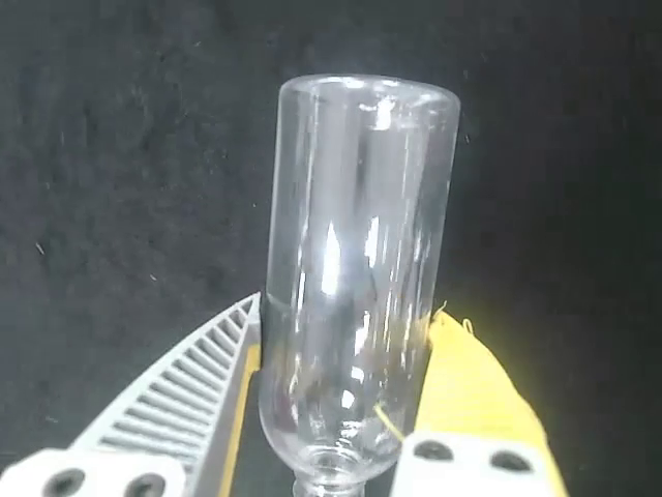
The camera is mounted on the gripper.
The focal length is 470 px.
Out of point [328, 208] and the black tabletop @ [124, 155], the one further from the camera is the black tabletop @ [124, 155].
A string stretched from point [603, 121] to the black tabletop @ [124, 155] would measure 173 millimeters.
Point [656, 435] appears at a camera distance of 173 millimeters.
